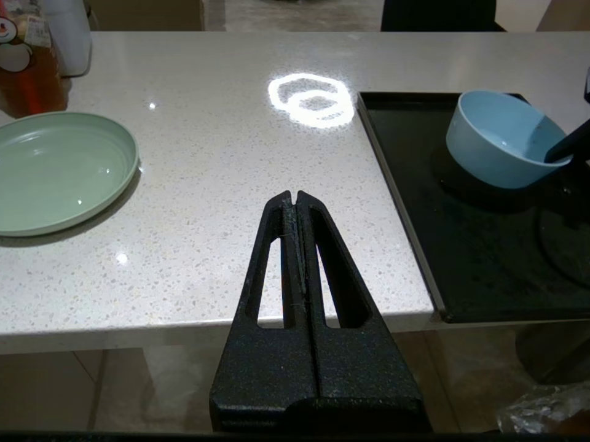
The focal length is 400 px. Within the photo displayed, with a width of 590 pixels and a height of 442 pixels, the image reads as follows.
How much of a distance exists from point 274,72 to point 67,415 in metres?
0.810

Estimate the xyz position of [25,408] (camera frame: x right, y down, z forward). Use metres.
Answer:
(-0.461, 0.321, 0.640)

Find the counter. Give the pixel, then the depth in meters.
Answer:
(185, 185), 0.447 meters

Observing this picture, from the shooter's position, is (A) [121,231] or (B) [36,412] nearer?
(A) [121,231]

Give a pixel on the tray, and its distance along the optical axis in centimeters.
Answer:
(480, 258), 40.4 centimeters

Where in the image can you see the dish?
[502,138]

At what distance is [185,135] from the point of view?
51.2 centimetres

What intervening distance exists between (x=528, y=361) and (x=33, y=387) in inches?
52.35

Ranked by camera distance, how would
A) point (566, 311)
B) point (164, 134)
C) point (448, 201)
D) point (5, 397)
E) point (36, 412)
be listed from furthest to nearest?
point (36, 412)
point (5, 397)
point (164, 134)
point (448, 201)
point (566, 311)

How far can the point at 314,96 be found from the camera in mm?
608

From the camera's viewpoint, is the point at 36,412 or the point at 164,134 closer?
the point at 164,134

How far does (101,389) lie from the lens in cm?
109.9

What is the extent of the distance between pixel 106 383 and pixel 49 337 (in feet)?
3.094

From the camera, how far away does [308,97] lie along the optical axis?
0.603m

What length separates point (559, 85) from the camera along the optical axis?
70.3cm

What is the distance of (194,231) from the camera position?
1.317 feet

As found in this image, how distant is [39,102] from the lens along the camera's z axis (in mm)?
480

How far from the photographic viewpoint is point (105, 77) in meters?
0.602

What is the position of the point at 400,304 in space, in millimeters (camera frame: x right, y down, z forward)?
(92, 73, 362)

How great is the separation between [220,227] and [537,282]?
12.00 inches
